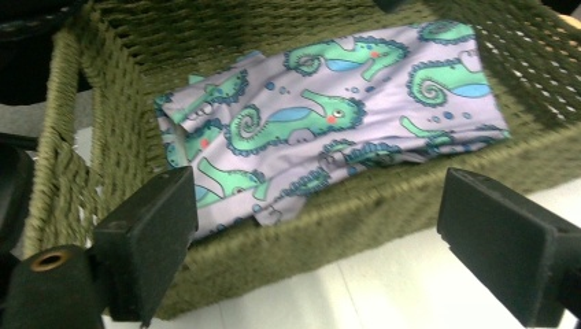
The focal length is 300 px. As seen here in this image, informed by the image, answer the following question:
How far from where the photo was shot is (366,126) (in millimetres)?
237

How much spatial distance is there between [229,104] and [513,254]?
0.221 meters

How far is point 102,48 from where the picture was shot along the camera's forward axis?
0.251m

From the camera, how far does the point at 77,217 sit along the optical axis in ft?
0.505

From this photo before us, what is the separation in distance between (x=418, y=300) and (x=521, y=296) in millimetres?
160

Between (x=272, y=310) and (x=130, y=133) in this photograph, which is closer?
(x=272, y=310)

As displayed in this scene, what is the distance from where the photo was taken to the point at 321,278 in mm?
219

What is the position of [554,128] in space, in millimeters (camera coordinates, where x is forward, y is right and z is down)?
(268, 239, -32)

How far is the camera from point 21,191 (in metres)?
0.201

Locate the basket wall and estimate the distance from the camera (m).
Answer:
[329,226], 0.135 m

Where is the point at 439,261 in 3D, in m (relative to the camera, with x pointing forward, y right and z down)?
(0.220, 0.111, 0.072)

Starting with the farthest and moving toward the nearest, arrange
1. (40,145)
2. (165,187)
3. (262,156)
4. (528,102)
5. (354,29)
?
(354,29)
(528,102)
(262,156)
(40,145)
(165,187)

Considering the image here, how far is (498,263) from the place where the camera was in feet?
0.240

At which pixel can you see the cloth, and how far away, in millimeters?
(322, 124), 252 millimeters

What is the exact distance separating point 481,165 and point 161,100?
23.8 centimetres

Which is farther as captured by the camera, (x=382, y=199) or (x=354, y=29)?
(x=354, y=29)

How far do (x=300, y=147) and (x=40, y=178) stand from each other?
0.158 metres

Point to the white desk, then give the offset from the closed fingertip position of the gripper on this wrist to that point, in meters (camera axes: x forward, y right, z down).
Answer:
(382,294), offset (0.099, 0.058, 0.086)

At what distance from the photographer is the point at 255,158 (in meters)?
0.241

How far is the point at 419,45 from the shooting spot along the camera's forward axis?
0.913 feet
